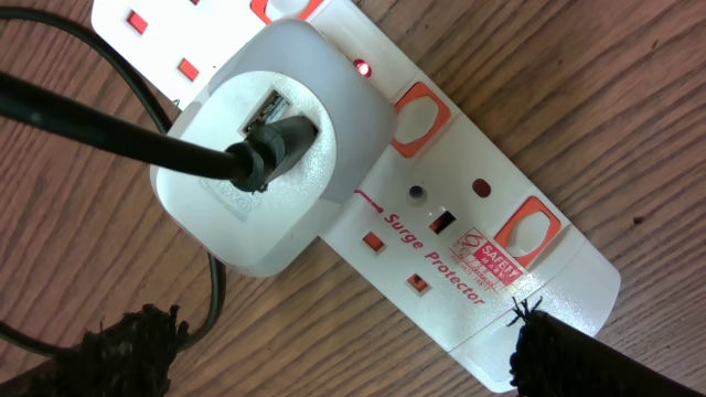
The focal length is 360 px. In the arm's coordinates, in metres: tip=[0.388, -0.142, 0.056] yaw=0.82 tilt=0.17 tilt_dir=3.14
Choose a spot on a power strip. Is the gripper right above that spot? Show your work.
Power strip: pixel (447, 229)
Where the gripper would land: (362, 261)
Offset right in the picture ≈ 0.029 m
Offset up in the picture ≈ 0.015 m
Picture right, in the arm's axes = (cos(yaw), sin(yaw)) = (cos(0.82), sin(0.82)) = (0.682, 0.731)
Picture up, in the arm's axes = (-sin(yaw), cos(yaw)) = (-0.731, 0.682)
Move = offset right × picture right + offset up × picture up = 0.029 × (0.682, 0.731) + 0.015 × (-0.731, 0.682) = (0.009, 0.031) m
Target = tip + move = (0.388, -0.142) + (0.009, 0.031) = (0.397, -0.111) m
Length of the move = √(0.009² + 0.031²) = 0.032 m
Lined up (within 0.02 m)? 0.032 ≥ 0.02, so no
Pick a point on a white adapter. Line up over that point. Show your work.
White adapter: pixel (288, 77)
Where the gripper would land: (362, 261)
Offset right in the picture ≈ -0.015 m
Offset up in the picture ≈ 0.063 m
Picture right, in the arm's axes = (cos(yaw), sin(yaw)) = (cos(0.82), sin(0.82)) = (0.682, 0.731)
Picture up, in the arm's axes = (-sin(yaw), cos(yaw)) = (-0.731, 0.682)
Move = offset right × picture right + offset up × picture up = -0.015 × (0.682, 0.731) + 0.063 × (-0.731, 0.682) = (-0.056, 0.032) m
Target = tip + move = (0.388, -0.142) + (-0.056, 0.032) = (0.332, -0.110) m
Length of the move = √((-0.056)² + 0.032²) = 0.064 m
Lined up before the move (within 0.02 m)? 0.064 ≥ 0.02, so no
